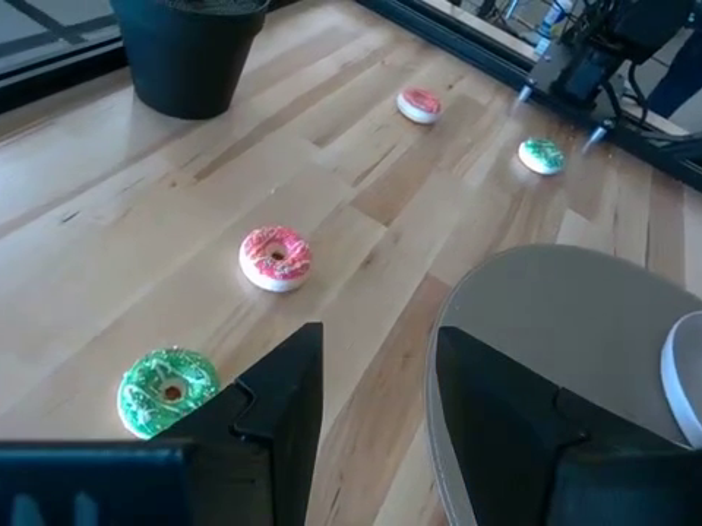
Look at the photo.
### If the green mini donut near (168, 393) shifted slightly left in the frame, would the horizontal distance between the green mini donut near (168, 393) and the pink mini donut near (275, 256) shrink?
no

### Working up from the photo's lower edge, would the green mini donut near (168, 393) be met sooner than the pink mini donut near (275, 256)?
yes

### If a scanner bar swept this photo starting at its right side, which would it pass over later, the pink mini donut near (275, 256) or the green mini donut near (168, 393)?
the green mini donut

